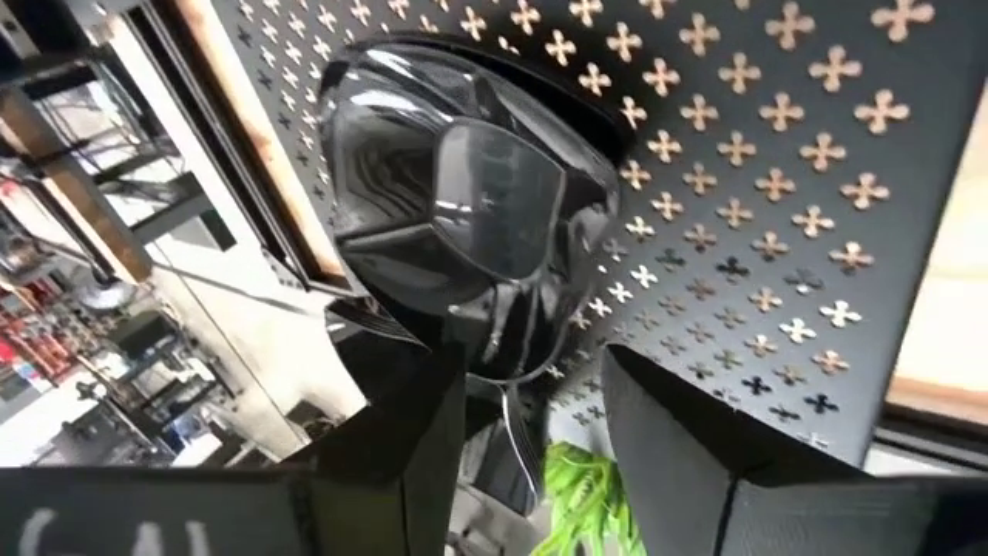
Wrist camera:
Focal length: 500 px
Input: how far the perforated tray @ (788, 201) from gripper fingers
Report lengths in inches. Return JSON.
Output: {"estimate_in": 2.6}
